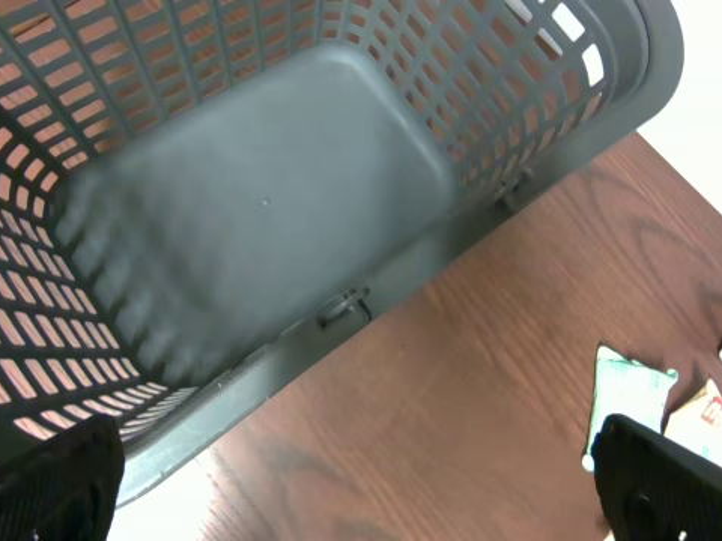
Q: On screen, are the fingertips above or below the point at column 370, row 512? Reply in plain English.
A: The fingertips appear above the point at column 370, row 512 in the frame.
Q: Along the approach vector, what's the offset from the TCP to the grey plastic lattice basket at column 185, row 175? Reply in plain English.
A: The gripper's remaining advance to be level with the grey plastic lattice basket at column 185, row 175 is 38.9 cm.
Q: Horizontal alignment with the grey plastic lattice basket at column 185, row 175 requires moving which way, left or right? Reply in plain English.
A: Relative to the end effector, the grey plastic lattice basket at column 185, row 175 falls on the left.
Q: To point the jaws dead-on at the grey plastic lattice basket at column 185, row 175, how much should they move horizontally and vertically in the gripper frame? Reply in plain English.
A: Aligning the claw with the grey plastic lattice basket at column 185, row 175 in the gripper's own frame takes 16.2 cm to the left and 5.1 cm down.
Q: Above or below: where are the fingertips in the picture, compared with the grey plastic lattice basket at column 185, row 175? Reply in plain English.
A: In the picture, the fingertips are below the grey plastic lattice basket at column 185, row 175.
